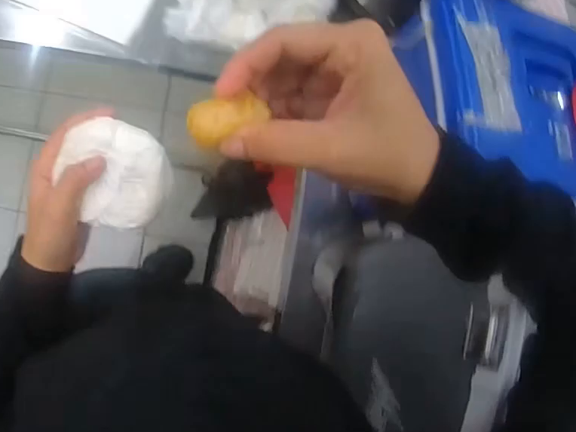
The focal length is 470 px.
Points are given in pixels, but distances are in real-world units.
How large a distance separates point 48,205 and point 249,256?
1.002 meters

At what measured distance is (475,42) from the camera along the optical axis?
414 millimetres

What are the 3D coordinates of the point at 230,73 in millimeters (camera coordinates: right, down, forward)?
(-25, -64, 202)

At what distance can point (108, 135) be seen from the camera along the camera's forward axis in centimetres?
30.2

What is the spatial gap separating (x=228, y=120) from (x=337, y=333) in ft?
1.483

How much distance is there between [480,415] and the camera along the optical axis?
31.5cm

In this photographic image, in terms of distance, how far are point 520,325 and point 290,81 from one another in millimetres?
247

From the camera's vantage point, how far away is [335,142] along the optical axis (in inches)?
7.82

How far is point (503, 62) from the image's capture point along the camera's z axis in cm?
42.6

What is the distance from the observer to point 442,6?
0.426 meters

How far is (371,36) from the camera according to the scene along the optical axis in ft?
0.636

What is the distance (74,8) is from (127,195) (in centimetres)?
40.5

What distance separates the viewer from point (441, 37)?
0.427 m

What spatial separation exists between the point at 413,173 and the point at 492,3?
35.5 cm

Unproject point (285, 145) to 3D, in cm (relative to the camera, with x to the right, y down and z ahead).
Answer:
(-0.1, -3.0, 19.8)

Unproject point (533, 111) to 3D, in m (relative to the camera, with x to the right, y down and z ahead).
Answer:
(0.268, -0.093, 0.433)

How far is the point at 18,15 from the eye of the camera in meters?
0.534
